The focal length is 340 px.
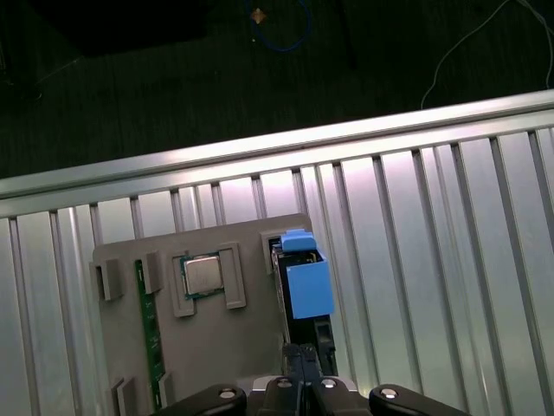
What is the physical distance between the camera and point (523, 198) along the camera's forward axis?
331 mm

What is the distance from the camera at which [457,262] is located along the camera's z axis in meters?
0.328

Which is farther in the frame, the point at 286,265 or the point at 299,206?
the point at 299,206

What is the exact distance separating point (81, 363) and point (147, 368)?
2.50 inches

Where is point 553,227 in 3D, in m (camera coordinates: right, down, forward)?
(0.270, 0.015, 0.330)

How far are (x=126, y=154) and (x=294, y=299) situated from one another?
1.090 m

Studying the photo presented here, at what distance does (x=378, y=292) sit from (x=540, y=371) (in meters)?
0.172

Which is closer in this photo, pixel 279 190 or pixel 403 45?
pixel 279 190

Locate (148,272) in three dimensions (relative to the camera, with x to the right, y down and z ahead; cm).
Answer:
(-11.1, 5.2, 29.4)

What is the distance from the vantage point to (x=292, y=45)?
3.767ft

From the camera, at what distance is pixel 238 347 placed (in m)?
0.314

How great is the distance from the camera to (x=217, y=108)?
1124 mm

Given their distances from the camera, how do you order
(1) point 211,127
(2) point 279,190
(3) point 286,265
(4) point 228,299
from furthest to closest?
(1) point 211,127 → (2) point 279,190 → (4) point 228,299 → (3) point 286,265

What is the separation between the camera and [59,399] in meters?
0.313

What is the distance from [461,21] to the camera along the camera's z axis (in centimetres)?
117.2

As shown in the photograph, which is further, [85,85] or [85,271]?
[85,85]

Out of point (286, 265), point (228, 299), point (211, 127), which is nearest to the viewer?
point (286, 265)

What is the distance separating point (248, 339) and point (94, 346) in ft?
0.471

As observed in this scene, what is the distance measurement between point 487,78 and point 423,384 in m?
1.180

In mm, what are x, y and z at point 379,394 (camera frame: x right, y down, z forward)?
(30, 54, 101)

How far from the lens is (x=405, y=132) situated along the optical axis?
33.7 centimetres

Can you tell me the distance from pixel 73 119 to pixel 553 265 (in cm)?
128.1

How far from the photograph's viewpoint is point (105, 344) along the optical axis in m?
0.312
